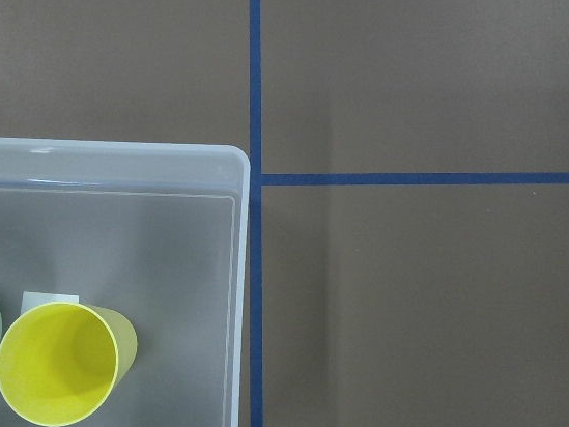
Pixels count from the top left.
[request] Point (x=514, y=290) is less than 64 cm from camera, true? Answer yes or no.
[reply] Yes.
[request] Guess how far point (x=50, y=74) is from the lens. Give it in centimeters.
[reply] 41.9 cm.
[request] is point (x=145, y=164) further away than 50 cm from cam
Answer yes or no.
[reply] No.
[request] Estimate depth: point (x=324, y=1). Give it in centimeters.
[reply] 43.7 cm.
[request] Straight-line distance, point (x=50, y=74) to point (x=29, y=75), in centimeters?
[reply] 1.8 cm.
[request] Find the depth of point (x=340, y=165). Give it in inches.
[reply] 16.4 in.
